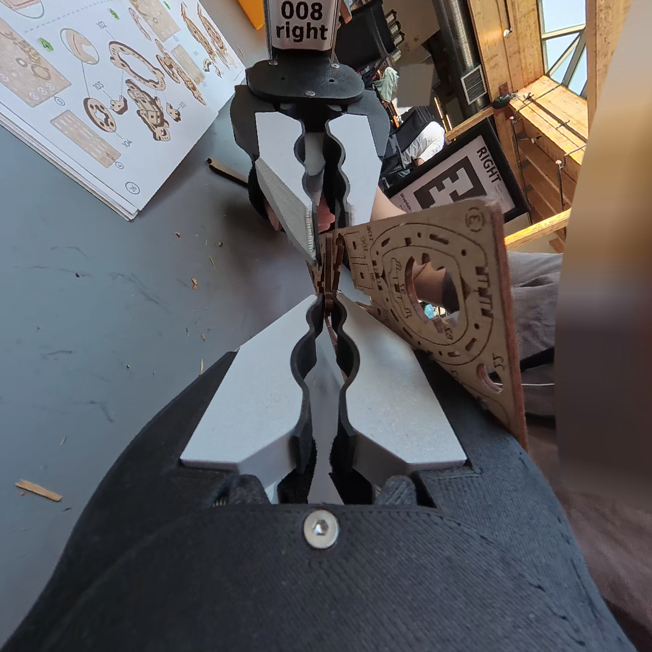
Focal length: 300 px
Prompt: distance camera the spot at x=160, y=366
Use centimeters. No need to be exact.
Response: 14 cm

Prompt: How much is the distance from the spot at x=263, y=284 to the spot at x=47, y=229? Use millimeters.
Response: 123 mm

